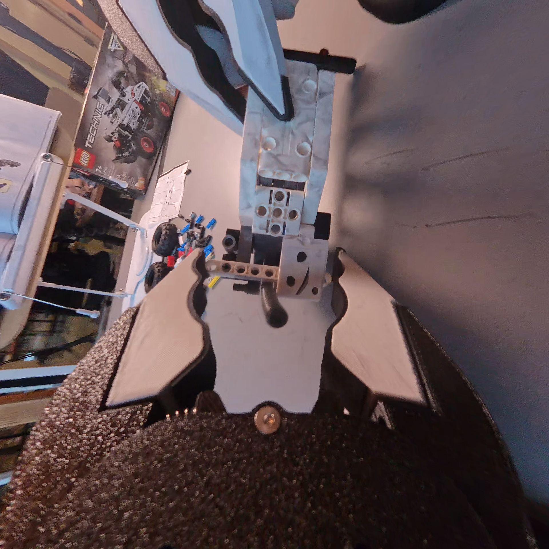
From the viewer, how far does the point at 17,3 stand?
8.757 feet

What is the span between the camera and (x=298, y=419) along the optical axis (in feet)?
0.17

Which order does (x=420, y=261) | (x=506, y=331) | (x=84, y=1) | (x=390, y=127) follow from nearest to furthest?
(x=506, y=331) < (x=420, y=261) < (x=390, y=127) < (x=84, y=1)

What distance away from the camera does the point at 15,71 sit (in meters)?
1.28

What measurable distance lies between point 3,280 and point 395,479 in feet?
1.36

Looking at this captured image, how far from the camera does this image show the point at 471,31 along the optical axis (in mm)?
138

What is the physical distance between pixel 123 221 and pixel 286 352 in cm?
43.5

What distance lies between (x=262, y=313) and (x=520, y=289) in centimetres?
16.6

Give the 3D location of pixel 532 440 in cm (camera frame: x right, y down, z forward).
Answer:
(10.5, 6.7, 9.4)

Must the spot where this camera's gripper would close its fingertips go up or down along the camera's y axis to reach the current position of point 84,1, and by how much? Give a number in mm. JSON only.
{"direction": "up", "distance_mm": 3528}

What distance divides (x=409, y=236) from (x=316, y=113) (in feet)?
0.29

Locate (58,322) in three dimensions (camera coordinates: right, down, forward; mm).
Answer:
(-3569, 785, 3800)

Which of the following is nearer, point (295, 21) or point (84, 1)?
point (295, 21)

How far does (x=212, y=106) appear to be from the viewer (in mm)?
115

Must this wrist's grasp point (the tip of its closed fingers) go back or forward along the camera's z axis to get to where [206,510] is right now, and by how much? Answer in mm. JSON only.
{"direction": "back", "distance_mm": 113}

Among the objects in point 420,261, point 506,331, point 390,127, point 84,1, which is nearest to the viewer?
point 506,331

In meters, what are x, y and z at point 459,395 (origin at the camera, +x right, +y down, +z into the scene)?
(0.049, 0.032, 0.061)

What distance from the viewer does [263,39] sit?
0.298 feet

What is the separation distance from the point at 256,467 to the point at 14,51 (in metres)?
4.33

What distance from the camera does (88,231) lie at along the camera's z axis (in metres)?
1.67

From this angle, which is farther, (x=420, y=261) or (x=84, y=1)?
(x=84, y=1)

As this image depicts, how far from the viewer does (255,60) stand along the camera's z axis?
0.09 metres

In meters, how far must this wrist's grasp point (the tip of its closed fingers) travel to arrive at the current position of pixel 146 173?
0.53

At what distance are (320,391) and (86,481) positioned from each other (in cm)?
13.0

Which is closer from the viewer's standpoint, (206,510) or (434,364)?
(206,510)

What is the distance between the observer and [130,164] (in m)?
0.51

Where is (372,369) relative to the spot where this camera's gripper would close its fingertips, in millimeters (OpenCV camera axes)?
(29, 42, -85)
